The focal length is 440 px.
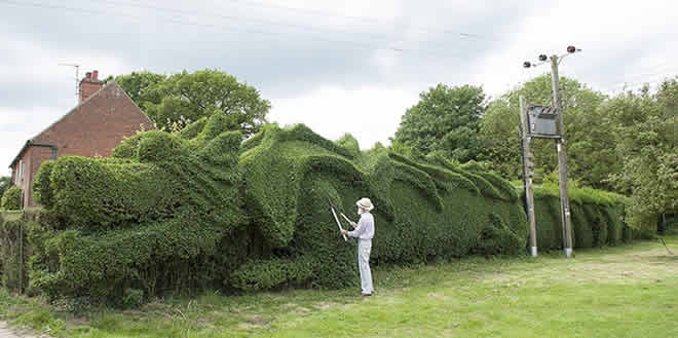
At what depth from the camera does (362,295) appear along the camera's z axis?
22.5 ft

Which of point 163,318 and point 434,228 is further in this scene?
point 434,228

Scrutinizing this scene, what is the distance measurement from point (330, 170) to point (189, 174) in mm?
2716

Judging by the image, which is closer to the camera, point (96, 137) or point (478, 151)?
point (96, 137)

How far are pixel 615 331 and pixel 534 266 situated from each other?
6212 millimetres

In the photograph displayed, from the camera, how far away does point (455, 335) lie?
15.1 feet

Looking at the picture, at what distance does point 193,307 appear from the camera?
5699 millimetres

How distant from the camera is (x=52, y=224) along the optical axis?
5812mm

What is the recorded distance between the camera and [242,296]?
6.50 m

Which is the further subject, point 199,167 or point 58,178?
point 199,167

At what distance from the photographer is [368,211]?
23.6 feet

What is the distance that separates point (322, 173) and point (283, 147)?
33.0 inches

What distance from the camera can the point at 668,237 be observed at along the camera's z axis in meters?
21.2

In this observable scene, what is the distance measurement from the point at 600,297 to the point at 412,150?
17.3ft

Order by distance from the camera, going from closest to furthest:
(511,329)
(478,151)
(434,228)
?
(511,329), (434,228), (478,151)

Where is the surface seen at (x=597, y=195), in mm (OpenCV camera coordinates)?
(9265, 958, 15742)

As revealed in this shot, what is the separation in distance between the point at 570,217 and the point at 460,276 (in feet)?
26.2

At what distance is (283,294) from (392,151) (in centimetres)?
445

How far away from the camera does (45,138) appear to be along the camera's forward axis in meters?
19.4

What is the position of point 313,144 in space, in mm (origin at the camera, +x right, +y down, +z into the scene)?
(-476, -466, 8297)

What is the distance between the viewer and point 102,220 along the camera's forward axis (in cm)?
541

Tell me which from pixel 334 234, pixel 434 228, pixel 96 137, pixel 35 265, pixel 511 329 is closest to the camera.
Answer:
pixel 511 329

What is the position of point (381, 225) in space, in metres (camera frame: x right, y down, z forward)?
(0.86, 1.14, 8.84)
